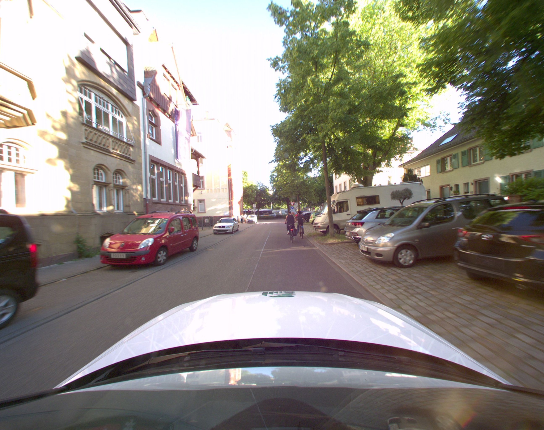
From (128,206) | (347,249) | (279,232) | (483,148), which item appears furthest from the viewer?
(279,232)

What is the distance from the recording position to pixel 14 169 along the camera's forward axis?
5.95 metres

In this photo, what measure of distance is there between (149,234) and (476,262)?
28.0 feet

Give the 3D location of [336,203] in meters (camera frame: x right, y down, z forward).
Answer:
(3.62, -0.59, 12.19)

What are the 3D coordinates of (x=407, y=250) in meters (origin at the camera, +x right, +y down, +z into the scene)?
(3.35, 0.92, 5.17)

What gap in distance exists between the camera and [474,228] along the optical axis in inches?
141

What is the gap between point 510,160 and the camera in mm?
14174

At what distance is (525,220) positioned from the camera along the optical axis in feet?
10.3

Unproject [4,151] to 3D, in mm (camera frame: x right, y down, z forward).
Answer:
(-7870, -1792, 5898)

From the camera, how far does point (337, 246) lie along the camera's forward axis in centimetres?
893

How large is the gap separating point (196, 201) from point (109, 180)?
26082 mm

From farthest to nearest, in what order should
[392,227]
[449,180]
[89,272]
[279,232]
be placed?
[449,180] → [279,232] → [89,272] → [392,227]

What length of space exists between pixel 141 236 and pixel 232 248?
4228mm

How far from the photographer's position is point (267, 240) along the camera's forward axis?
12.3 metres

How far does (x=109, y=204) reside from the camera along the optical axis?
9552mm

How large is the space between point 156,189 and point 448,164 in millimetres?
25322

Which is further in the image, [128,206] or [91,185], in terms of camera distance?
[128,206]

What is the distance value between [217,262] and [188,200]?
12.4 m

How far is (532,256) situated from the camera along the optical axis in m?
2.75

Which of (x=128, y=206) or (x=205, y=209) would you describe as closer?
(x=128, y=206)

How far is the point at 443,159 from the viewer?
19840mm

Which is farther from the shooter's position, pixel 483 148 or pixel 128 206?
pixel 128 206

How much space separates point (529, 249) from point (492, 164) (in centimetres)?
1841
